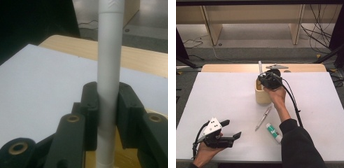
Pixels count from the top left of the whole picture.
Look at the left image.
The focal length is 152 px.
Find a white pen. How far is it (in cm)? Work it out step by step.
Location: (107, 70)
Edges: (97, 83), (118, 84)
Size in pixels = √((118 - 97)² + (84 - 83)²) = 21 px
Real size ≈ 1.3 cm
Distance = focal length × real size / size in pixels = 152 × 1.3 / 21 = 9.4 cm
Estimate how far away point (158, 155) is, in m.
0.05
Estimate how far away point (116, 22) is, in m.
0.08
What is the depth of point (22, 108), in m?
0.29
